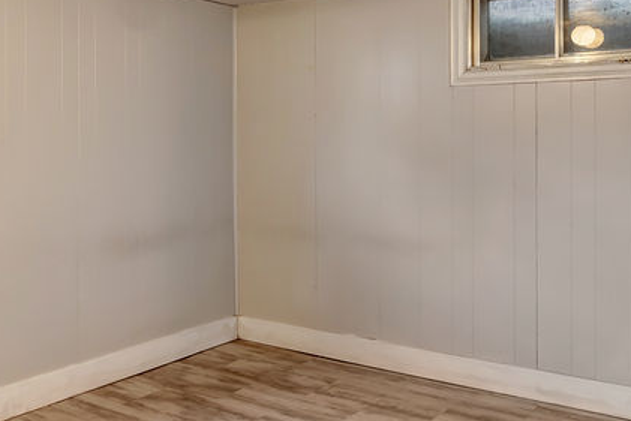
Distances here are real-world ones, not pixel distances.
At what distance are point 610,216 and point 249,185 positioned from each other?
7.67ft

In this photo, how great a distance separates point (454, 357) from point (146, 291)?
1852 mm

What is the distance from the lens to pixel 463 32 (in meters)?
4.53

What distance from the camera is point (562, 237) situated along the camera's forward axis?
434cm

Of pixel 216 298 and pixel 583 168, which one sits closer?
pixel 583 168

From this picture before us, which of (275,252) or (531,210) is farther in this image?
(275,252)

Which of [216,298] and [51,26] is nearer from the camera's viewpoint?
[51,26]

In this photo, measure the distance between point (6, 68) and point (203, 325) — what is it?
88.2 inches

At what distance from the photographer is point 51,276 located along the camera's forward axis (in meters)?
4.17

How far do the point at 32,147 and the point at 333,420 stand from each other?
2078 millimetres

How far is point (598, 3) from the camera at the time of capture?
13.8ft

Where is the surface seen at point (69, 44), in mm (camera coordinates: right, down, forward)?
(-1370, -923, 4171)

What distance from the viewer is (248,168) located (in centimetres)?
547

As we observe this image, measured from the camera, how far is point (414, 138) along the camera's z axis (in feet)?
15.6

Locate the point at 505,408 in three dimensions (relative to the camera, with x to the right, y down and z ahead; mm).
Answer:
(962, 998, 4358)

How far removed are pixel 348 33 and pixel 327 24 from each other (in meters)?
0.17

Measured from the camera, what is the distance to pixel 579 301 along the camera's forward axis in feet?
14.2

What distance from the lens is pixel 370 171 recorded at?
16.2 feet

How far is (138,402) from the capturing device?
427 cm

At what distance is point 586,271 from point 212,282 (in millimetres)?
2356

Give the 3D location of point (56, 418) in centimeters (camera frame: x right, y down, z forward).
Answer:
(-131, 103, 399)
